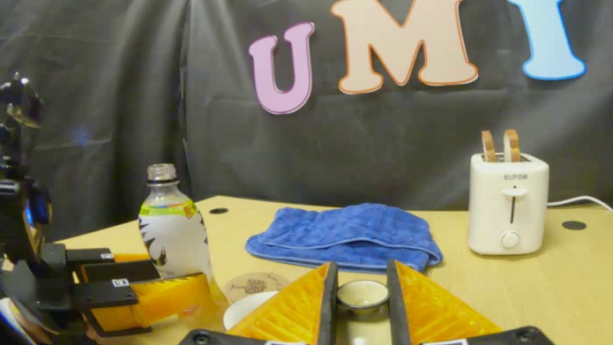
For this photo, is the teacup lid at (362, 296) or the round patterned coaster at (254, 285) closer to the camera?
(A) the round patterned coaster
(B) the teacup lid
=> B
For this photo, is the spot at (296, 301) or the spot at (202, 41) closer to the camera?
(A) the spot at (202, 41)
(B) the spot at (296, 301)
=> B
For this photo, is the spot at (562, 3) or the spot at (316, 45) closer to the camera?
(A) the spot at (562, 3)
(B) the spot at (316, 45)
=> A
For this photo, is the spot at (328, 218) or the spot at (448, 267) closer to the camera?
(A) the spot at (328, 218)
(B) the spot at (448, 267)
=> B
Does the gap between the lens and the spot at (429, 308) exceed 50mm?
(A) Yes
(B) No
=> A
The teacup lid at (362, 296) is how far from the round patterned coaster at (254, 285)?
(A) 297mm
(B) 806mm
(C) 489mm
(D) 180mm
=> A
